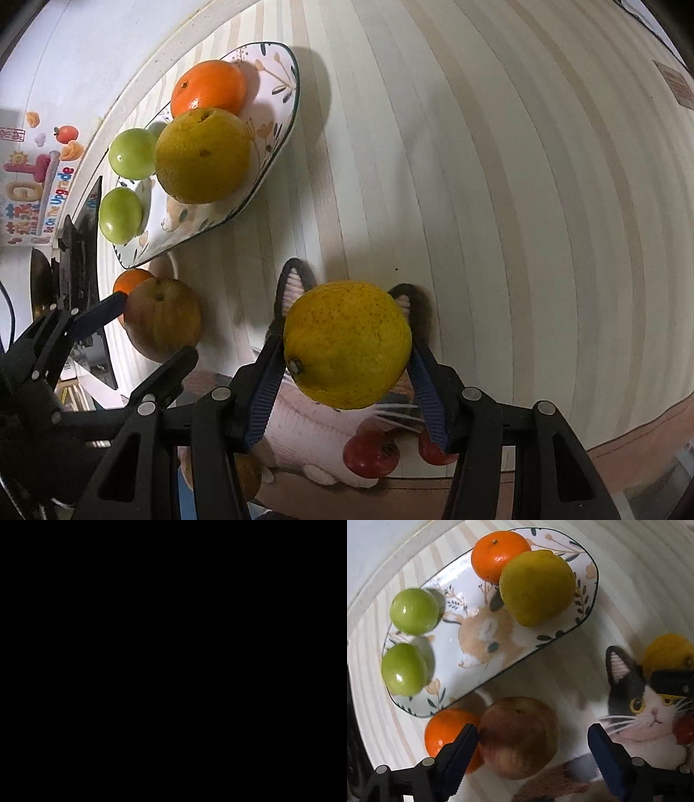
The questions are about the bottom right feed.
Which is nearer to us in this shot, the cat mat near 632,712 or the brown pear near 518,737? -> the brown pear
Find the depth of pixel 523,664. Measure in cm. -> 17.3 centimeters
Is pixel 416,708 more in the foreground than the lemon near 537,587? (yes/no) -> no
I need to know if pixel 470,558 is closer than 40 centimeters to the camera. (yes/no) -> yes
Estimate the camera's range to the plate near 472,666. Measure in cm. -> 17.4 centimeters
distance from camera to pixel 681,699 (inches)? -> 5.1 inches
